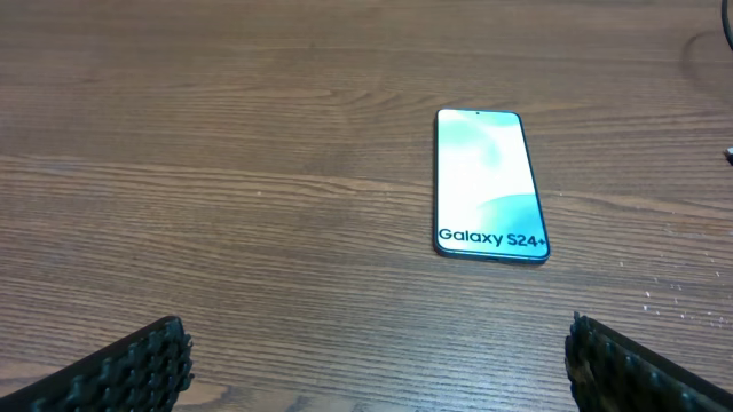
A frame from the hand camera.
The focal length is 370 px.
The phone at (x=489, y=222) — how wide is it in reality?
approximately 0.074 meters
